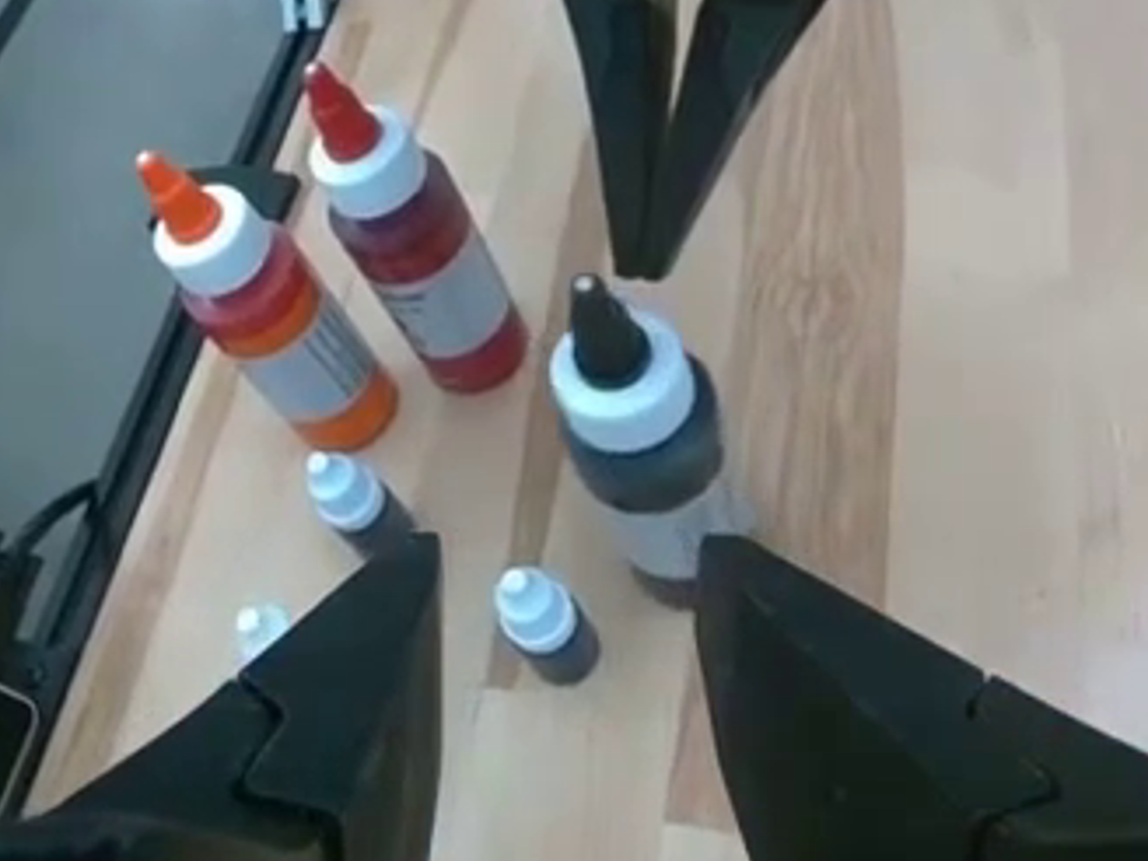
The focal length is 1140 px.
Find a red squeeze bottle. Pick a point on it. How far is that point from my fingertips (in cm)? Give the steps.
Where the fingertips would meet: pixel (571, 576), depth ≈ 10.9 cm
Red squeeze bottle: pixel (407, 232), depth ≈ 29.6 cm
Forward = object depth - fingertip depth = 29.6 - 10.9 = 18.7 cm
Right of the fingertips ≈ -2.4 cm
Down from the fingertips ≈ -5.7 cm
Straight-line distance = √(forward² + right² + down²) = √(18.7² + (-2.4)² + (-5.7)²) = 19.7 cm
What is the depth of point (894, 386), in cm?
30.8
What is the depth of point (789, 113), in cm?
37.2
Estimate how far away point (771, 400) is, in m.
0.319
